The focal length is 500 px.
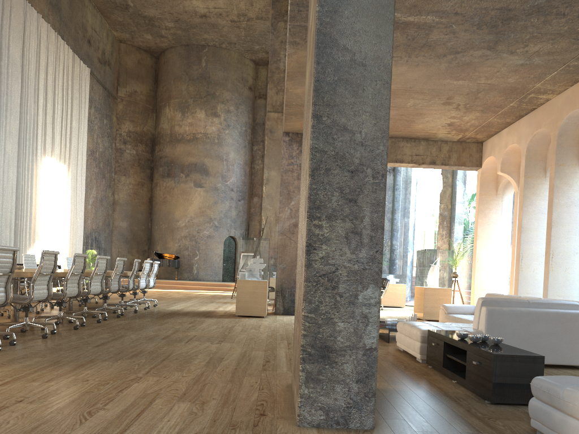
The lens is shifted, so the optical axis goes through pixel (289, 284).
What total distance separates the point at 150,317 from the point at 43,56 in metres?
12.1

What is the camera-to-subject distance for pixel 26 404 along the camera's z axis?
3.05 m

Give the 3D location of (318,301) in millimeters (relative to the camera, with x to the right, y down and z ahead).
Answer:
(166, 99, 2837)

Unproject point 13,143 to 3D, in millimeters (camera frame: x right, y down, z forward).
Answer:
(-8035, -4093, 14484)

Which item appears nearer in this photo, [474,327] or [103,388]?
[103,388]

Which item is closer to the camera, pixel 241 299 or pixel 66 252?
pixel 241 299

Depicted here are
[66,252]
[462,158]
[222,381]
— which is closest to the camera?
[222,381]

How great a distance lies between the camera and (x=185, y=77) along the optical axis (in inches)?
934

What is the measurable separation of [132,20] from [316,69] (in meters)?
22.5

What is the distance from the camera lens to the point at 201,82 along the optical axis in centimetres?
2363

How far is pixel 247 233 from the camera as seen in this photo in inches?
1006

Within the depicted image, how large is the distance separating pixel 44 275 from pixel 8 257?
914 mm

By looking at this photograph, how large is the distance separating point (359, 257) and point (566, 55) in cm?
552

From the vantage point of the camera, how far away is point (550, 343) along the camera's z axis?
5241 mm

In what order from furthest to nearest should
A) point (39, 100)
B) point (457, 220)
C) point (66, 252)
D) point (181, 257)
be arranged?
1. point (457, 220)
2. point (181, 257)
3. point (66, 252)
4. point (39, 100)

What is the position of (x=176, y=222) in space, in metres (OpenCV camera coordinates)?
(-5.43, -2.97, 23.90)

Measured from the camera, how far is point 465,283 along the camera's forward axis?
96.1 ft

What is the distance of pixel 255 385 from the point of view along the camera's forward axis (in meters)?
3.86

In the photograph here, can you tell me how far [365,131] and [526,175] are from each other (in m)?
7.04

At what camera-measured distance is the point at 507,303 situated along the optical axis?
210 inches

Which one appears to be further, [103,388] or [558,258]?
[558,258]

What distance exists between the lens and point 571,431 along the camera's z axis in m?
2.51

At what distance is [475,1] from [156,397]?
5.11m
